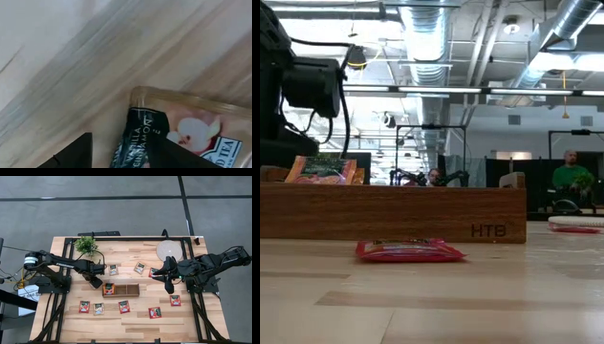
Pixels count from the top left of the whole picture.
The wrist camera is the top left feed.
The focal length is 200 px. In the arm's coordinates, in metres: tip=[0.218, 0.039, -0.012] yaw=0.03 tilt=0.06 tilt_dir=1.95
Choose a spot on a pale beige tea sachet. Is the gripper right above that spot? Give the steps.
Pale beige tea sachet: at (192, 139)
Going straight down, the gripper lands at: (121, 141)
Offset right in the image ≈ 0.037 m
Offset up in the image ≈ 0.004 m
Image right, in the arm's axes = (cos(yaw), sin(yaw)) = (cos(0.03), sin(0.03)) = (1.000, 0.030)
Image up, in the arm's axes = (-sin(yaw), cos(yaw)) = (-0.030, 1.000)
Move = offset right × image right + offset up × image up = 0.037 × (1.000, 0.030) + 0.004 × (-0.030, 1.000) = (0.037, 0.005) m
Goal = tip + move = (0.218, 0.039) + (0.037, 0.005) = (0.255, 0.044) m
Distance to move = √(0.037² + 0.005²) = 0.037 m
Lined up (within 0.02 m)? 0.037 ≥ 0.02, so no
